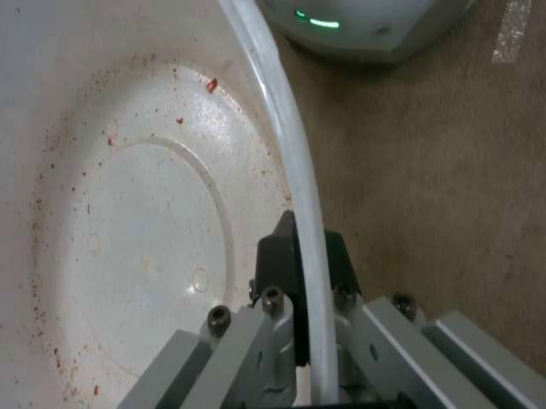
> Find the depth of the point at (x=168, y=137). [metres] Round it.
Close to 0.20 metres.
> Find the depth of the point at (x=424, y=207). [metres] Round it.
Close to 0.64 metres.
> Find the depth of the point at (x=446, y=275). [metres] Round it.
Close to 0.63 metres.
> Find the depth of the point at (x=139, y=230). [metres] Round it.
Close to 0.20 metres.
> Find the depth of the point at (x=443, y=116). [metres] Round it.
Close to 0.62 metres.
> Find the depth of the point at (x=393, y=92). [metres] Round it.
Close to 0.65 metres.
